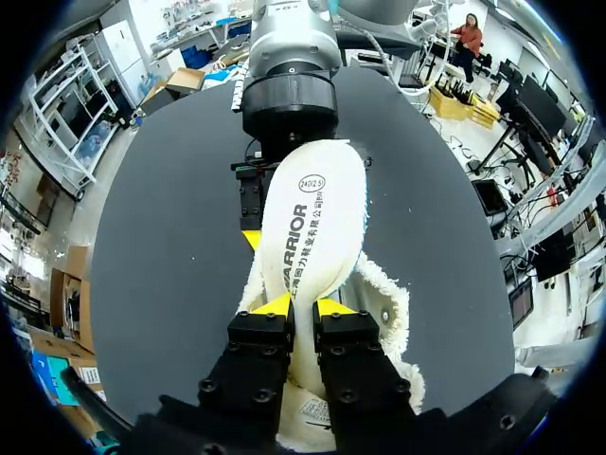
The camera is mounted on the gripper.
(1) The spot at (469, 237) is how far from the camera?
1) 20.1 cm 2) 35.6 cm 3) 11.3 cm
Solution: 1) 20.1 cm
(2) What's the spatial distance between the spot at (182, 334) and the insole at pixel (317, 223)?
1) 2.5 cm 2) 10.2 cm 3) 20.7 cm 4) 5.0 cm
Solution: 3) 20.7 cm
(3) Report the depth value at the insole at pixel (317, 223).
1) 2.7 cm 2) 6.0 cm 3) 8.9 cm 4) 4.1 cm
Solution: 3) 8.9 cm
(4) Along the viewing direction, how far away is the spot at (204, 68)?
1) 112.8 cm 2) 52.7 cm 3) 24.6 cm 4) 241.5 cm
Solution: 4) 241.5 cm
(5) depth of the spot at (331, 230)
1) 8.7 cm 2) 4.5 cm 3) 2.3 cm
Solution: 1) 8.7 cm
(6) i need the depth for the spot at (182, 334)
1) 16.9 cm 2) 34.4 cm
Solution: 1) 16.9 cm
(7) Say the depth of the spot at (376, 66).
1) 133.1 cm 2) 72.6 cm
Solution: 1) 133.1 cm
(8) Let me know the depth of the spot at (456, 263).
1) 18.9 cm 2) 8.8 cm 3) 40.4 cm
Solution: 1) 18.9 cm
